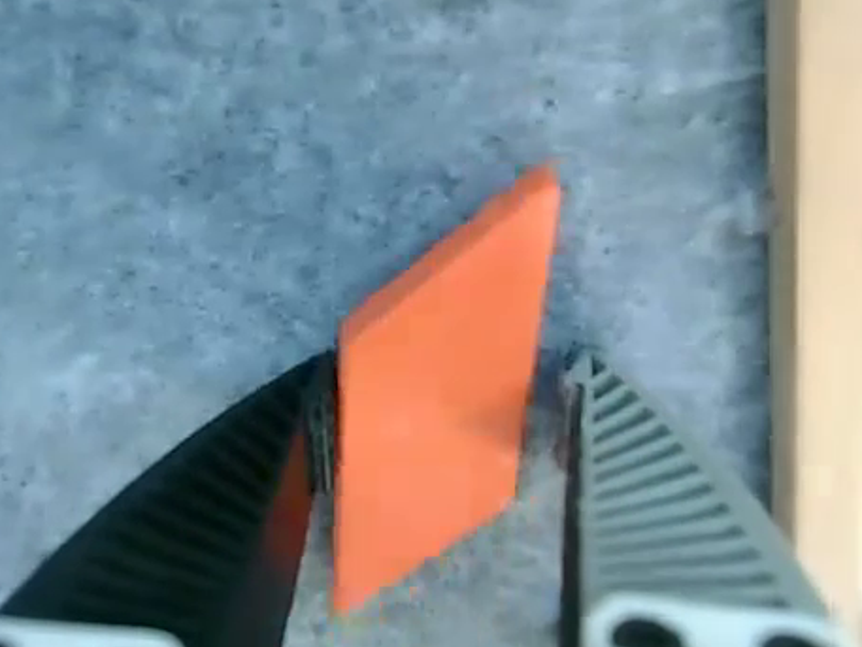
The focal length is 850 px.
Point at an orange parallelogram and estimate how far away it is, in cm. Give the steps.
Pixel: (436, 353)
Edges: (338, 372), (527, 401)
Size in pixels = √((527 − 338)² + (401 − 372)²) = 191 px
Physical size ≈ 2.6 cm
Distance = focal length × physical size / size in pixels = 850 × 2.6 / 191 = 11.6 cm
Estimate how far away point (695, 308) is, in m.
0.113
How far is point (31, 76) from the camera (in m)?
0.101
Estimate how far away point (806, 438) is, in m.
0.112
